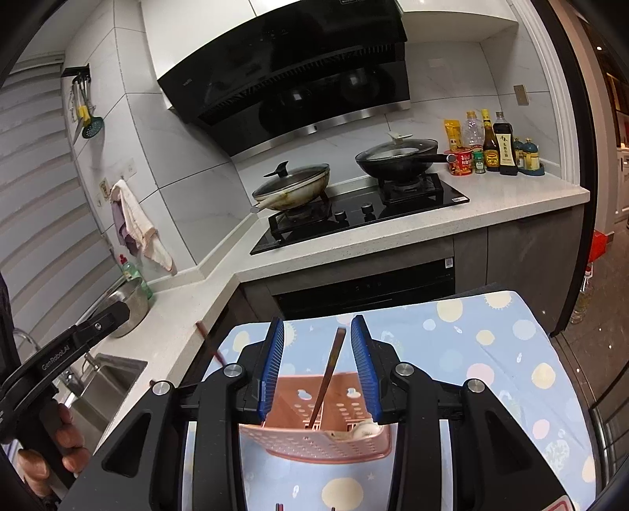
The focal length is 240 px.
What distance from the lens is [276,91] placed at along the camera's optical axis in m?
0.787

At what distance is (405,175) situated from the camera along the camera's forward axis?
773 millimetres

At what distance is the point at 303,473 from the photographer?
243 mm

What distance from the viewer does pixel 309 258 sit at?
0.695m

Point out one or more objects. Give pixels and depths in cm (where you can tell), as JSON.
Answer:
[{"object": "brown chopstick", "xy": [328, 377], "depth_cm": 22.6}, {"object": "white rounded utensil", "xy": [364, 429]}]

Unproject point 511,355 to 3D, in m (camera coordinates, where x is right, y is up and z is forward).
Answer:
(0.313, -0.146, 0.276)

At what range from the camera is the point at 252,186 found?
1.216 metres

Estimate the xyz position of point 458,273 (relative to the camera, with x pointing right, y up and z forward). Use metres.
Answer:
(0.442, -0.028, 0.668)

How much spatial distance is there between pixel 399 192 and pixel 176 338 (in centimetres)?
85.9

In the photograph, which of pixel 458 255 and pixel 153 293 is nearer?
pixel 458 255

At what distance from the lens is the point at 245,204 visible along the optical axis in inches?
47.74

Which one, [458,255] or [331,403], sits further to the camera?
[458,255]

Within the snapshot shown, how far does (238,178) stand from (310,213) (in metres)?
0.516

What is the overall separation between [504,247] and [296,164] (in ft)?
3.192

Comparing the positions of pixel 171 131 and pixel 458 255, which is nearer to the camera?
pixel 458 255

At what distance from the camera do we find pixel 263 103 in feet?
2.742

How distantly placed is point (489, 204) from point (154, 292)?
1.280 meters

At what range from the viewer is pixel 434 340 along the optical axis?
1.223 feet
